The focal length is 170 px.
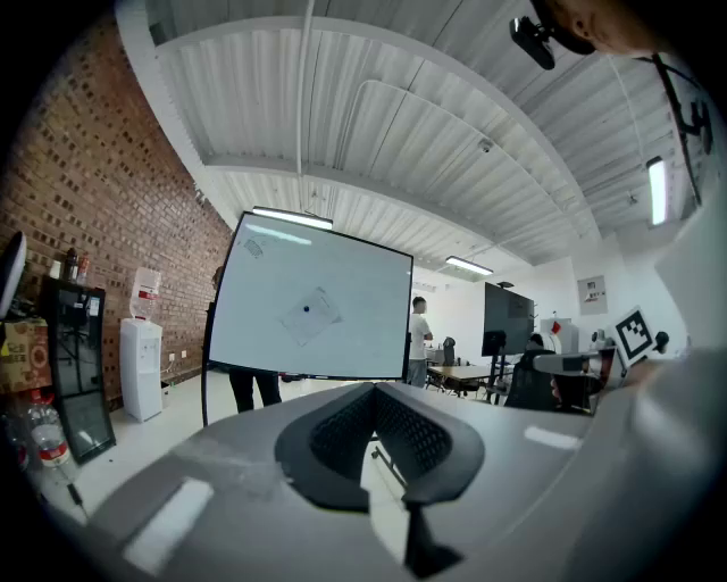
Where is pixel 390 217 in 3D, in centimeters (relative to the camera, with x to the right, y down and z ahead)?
(37.6, -114.5, 246.0)

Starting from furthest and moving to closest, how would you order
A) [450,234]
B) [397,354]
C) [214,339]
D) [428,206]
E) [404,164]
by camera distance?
[450,234], [428,206], [404,164], [397,354], [214,339]

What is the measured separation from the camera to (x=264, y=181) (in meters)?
1.823

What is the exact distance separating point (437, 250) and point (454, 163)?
6.952ft

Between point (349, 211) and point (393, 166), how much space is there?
3.381ft

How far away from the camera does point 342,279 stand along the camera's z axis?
1021 millimetres

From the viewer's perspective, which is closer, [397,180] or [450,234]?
[397,180]

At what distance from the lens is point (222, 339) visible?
746mm

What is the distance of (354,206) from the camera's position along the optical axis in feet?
7.526

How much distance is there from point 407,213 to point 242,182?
92.42 inches

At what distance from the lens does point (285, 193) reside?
6.865 ft

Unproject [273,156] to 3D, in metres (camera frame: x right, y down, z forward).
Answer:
(-1.014, -1.508, 1.456)

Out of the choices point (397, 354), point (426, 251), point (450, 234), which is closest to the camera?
point (397, 354)

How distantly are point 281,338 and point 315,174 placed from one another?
1.674m

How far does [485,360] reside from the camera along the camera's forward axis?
129.96 inches

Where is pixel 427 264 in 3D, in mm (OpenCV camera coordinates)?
(1436, -665, 3793)

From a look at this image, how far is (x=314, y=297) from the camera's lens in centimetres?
95.0

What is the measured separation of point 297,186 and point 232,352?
2.112 meters

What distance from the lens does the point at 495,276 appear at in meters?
3.810

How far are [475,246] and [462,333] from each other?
2.220 meters

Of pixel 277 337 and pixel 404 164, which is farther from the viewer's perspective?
pixel 404 164

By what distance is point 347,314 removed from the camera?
3.307 ft

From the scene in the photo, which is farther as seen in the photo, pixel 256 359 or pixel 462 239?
pixel 462 239
